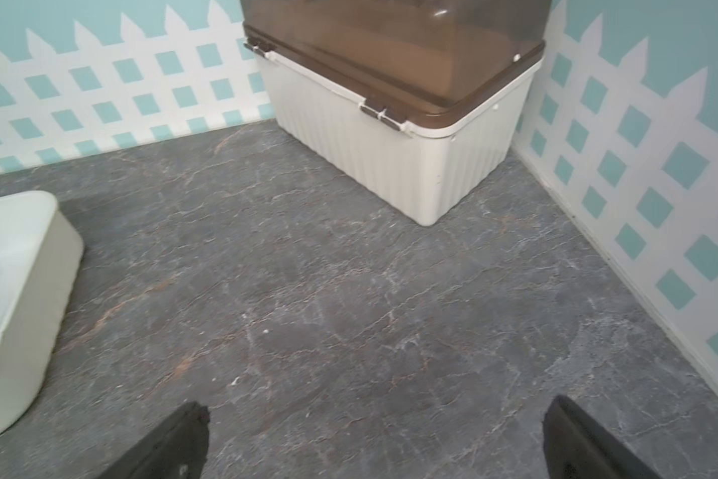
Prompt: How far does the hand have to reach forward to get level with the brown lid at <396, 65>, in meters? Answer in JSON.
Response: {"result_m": 0.258}

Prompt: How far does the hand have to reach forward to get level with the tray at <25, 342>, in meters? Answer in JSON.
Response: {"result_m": 0.155}

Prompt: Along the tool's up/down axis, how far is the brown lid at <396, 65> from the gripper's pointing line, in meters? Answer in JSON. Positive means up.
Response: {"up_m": 0.081}

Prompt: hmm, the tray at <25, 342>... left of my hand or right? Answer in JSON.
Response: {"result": "left"}

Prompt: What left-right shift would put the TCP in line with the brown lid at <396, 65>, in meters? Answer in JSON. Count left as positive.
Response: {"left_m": -0.020}

